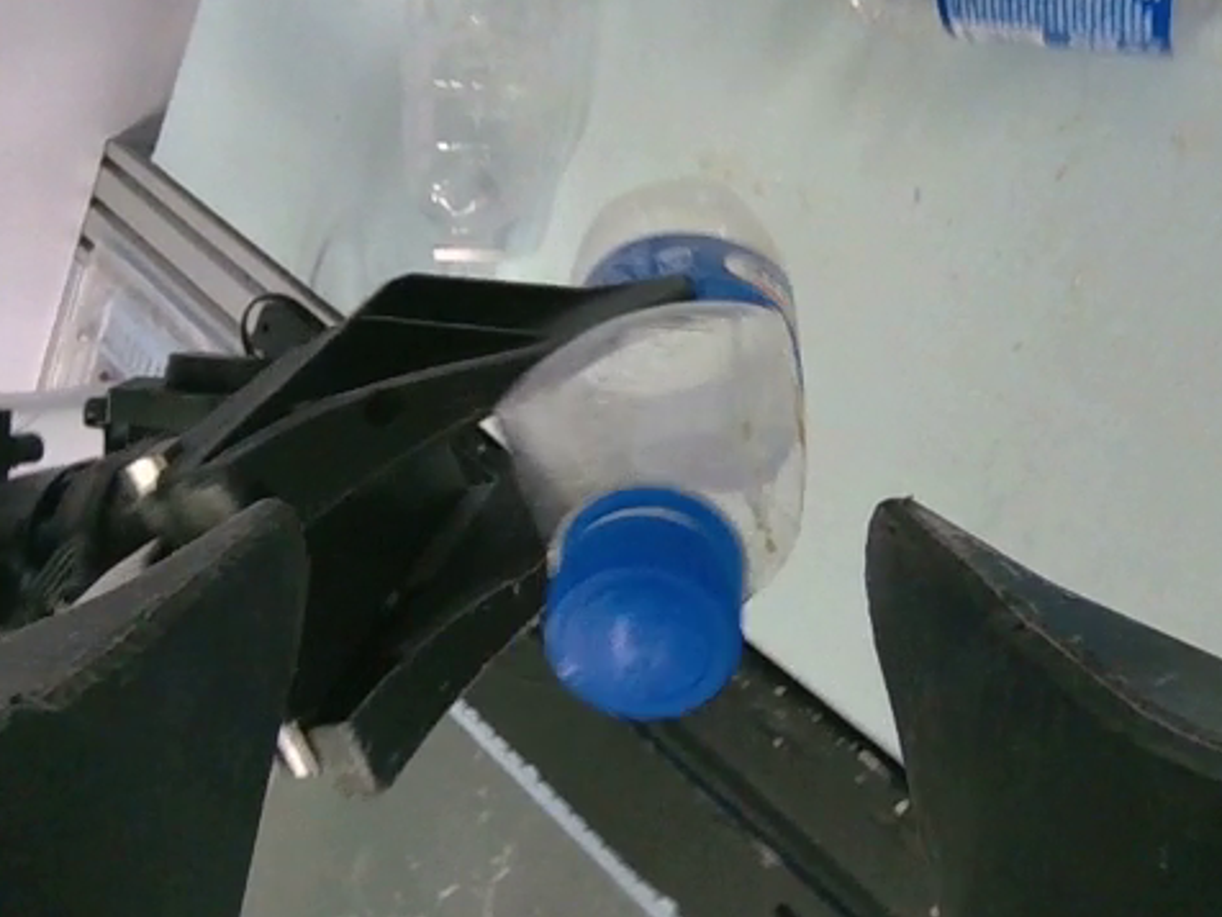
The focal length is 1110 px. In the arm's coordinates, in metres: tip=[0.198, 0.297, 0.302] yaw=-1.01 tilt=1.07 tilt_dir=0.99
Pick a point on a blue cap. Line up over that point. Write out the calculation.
Blue cap: at (643, 630)
Spot straight below the gripper: (688, 509)
Error right in the picture: about 0.000 m
Error up in the picture: about -0.017 m
Picture right, in the arm's axes = (cos(yaw), sin(yaw)) = (cos(-1.01), sin(-1.01)) = (0.532, -0.847)
Picture up, in the arm's axes = (-sin(yaw), cos(yaw)) = (0.847, 0.532)
Move = error right * picture right + error up * picture up = 0.000 * (0.532, -0.847) + (-0.017) * (0.847, 0.532) = (-0.014, -0.009) m
New position = tip + move = (0.198, 0.297) + (-0.014, -0.009) = (0.184, 0.288) m
Distance to move = sqrt((-0.014)^2 + (-0.009)^2) = 0.017 m
Lined up before moving (within 0.02 m)? 0.017 < 0.02, so yes
